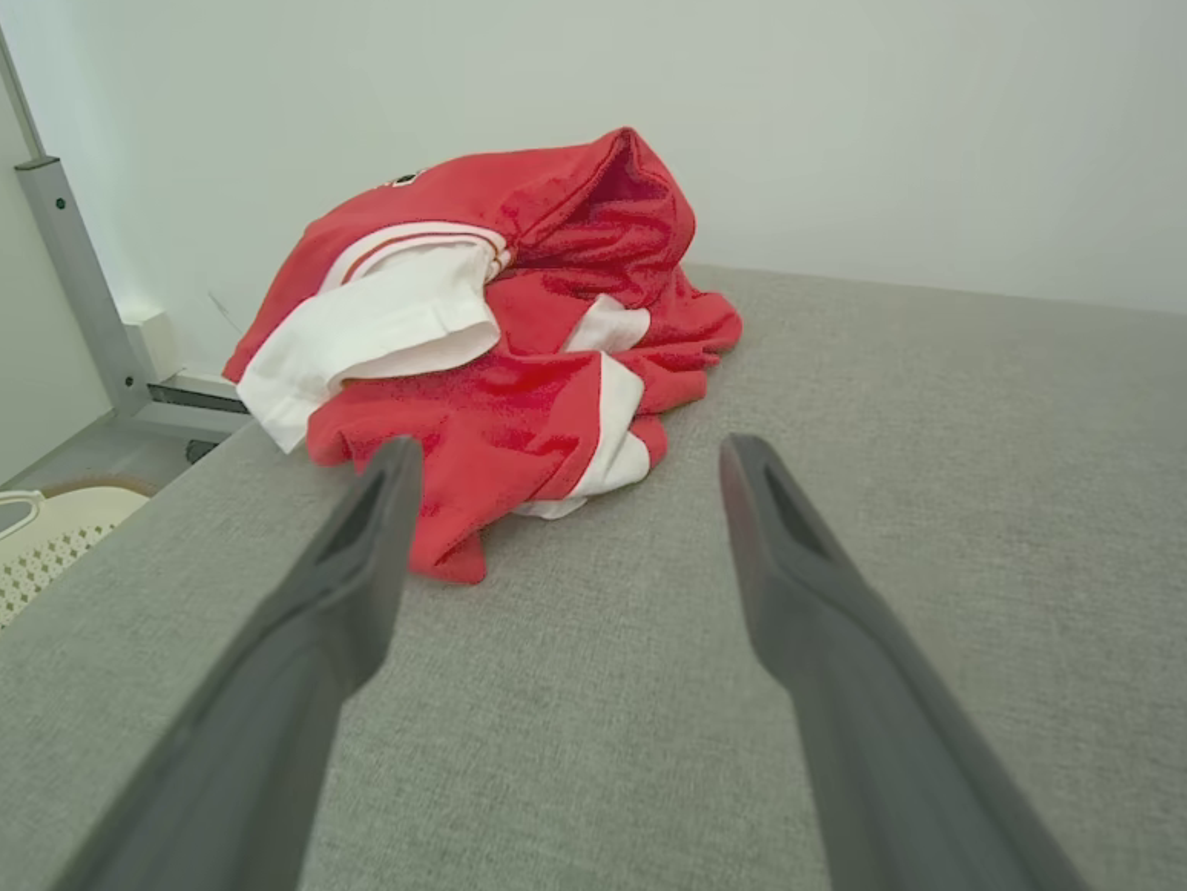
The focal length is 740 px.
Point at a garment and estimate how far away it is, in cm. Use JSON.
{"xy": [491, 324], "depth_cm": 30.9}
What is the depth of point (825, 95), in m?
0.582
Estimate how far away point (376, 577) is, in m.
0.084
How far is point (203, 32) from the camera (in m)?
0.730
